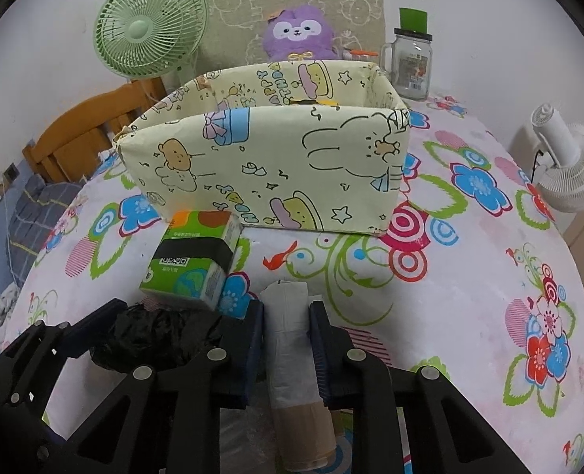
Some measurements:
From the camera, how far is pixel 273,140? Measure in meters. About 0.121 m from the camera.
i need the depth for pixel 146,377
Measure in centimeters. It's 5.8 cm away.
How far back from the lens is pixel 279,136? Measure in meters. Its depth is about 0.119 m.
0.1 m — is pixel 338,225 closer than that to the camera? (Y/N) N
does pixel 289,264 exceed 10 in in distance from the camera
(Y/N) N
